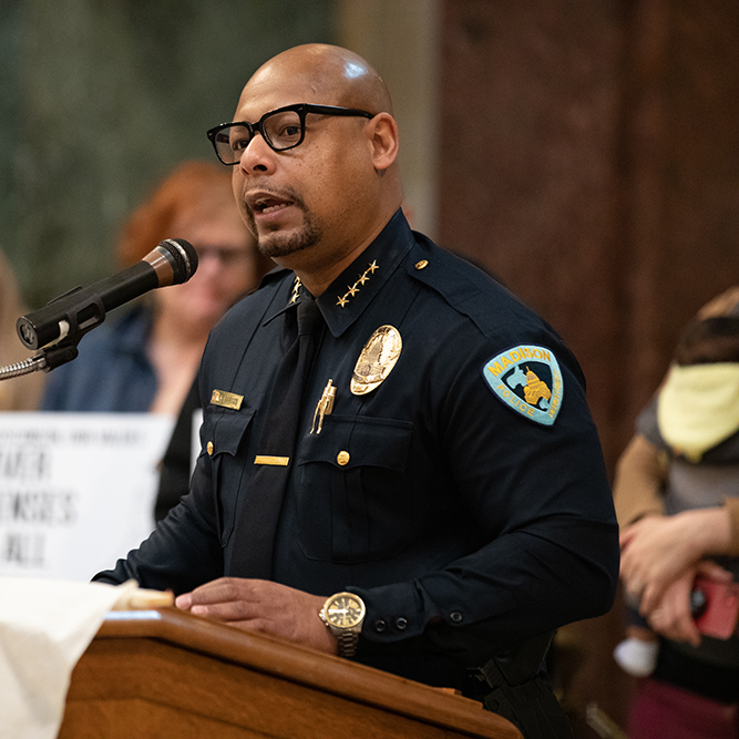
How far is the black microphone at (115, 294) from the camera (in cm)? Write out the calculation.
Edge pixels: (22, 343), (194, 248)
Actual size across the line of sight ≈ 21.2 cm
Apparent size = √((194 − 22)² + (343 − 248)²) = 196 px
Focal length ≈ 5500 px
Depth = focal length × actual size ÷ apparent size = 5500 × 21.2 ÷ 196 = 594.9 cm
